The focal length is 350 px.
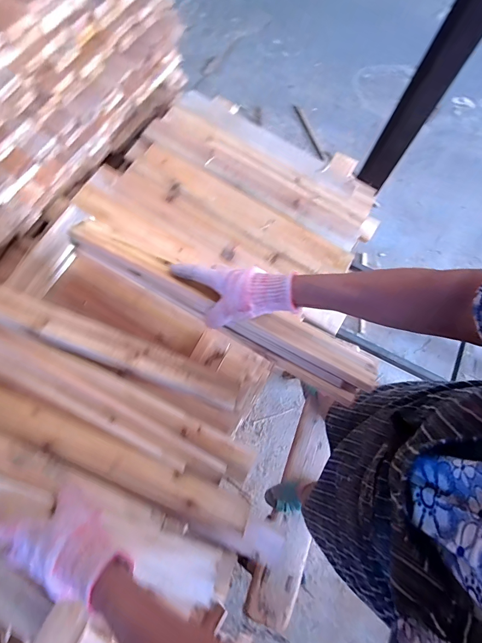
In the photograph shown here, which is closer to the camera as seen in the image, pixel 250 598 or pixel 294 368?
pixel 294 368

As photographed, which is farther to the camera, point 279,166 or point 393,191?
point 393,191

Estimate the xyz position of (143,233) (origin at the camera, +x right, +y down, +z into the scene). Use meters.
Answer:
(-0.191, -0.173, 0.672)

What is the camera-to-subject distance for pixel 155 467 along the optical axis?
19.27 inches

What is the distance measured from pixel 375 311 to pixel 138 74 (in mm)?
646

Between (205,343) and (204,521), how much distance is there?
10.73 inches

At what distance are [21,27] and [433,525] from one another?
705mm

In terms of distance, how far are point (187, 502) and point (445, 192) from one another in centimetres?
239.6

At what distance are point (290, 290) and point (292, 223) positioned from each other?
0.970ft

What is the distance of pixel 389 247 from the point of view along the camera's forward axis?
2.026 m

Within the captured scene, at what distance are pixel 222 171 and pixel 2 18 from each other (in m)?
0.393

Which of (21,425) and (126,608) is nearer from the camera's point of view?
(126,608)

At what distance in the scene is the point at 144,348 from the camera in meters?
0.550

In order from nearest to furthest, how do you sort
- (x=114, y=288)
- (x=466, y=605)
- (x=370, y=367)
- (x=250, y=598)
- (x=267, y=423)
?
(x=466, y=605), (x=370, y=367), (x=114, y=288), (x=250, y=598), (x=267, y=423)

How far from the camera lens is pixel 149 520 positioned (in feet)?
1.440

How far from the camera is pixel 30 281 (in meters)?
0.572

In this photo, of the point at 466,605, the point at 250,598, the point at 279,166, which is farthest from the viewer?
the point at 250,598

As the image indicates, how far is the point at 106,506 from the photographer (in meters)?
0.434

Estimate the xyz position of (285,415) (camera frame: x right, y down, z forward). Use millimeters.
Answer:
(215, 450, 1710)

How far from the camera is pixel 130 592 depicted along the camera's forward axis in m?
0.340

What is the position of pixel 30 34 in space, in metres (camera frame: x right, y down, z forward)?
(-0.279, -0.382, 0.448)

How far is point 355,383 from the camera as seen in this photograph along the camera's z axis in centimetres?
47.1

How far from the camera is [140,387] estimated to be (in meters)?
0.533
